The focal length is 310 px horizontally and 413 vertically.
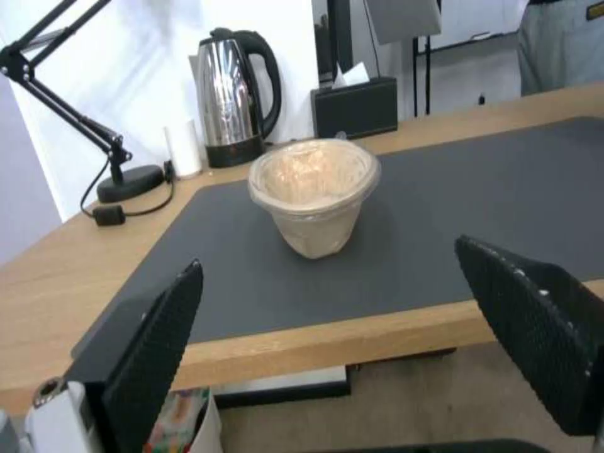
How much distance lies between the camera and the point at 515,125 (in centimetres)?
58.7

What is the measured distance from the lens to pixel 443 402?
3.506 ft

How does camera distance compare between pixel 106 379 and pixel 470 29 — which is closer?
pixel 106 379

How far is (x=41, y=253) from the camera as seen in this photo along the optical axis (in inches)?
18.10

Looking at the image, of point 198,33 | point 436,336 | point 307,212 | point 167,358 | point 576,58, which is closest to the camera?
point 167,358

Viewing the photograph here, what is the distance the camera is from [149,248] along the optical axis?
411 mm

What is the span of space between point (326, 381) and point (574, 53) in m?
1.138

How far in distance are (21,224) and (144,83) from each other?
1.437ft

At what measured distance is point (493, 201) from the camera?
0.358 metres

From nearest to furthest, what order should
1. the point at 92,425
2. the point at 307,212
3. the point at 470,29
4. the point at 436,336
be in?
the point at 92,425 → the point at 436,336 → the point at 307,212 → the point at 470,29

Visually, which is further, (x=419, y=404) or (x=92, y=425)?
(x=419, y=404)

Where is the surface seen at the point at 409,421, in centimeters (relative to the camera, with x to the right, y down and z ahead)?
(37.5, 49.0, 103.4)

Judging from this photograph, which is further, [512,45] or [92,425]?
[512,45]

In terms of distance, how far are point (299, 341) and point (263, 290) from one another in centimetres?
7.5

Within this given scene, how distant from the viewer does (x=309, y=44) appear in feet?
2.466

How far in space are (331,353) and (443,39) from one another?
265.3 cm

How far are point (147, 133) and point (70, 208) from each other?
0.324 m

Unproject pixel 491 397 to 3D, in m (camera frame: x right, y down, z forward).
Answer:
(0.672, 0.440, 1.060)

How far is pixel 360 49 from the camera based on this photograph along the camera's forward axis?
8.381ft

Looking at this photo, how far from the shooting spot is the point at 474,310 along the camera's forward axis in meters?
0.223

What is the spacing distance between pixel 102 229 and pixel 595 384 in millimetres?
586

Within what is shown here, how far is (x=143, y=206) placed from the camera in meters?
0.571

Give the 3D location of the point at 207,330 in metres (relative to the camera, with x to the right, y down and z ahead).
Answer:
(-0.076, 0.062, 0.252)
